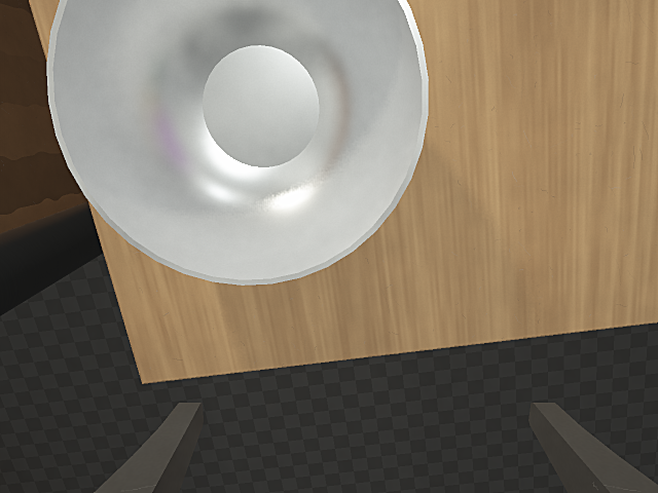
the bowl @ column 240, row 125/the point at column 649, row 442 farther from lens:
the point at column 649, row 442
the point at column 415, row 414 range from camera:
43 in
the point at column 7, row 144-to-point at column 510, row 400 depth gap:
17 in
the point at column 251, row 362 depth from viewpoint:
13 in
